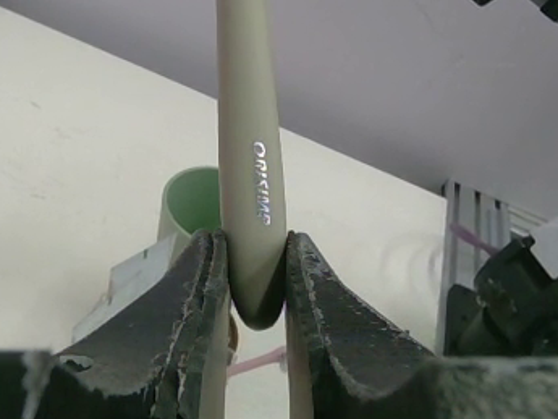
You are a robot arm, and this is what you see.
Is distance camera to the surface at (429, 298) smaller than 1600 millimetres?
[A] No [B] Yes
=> B
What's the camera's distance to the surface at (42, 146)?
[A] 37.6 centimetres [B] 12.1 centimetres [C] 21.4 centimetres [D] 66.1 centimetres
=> D
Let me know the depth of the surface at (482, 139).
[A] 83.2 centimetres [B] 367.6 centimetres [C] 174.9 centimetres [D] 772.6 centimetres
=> A
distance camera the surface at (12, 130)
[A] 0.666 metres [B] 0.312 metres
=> A
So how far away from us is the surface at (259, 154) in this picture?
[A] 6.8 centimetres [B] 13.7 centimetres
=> B
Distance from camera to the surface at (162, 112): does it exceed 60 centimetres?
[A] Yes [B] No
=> A
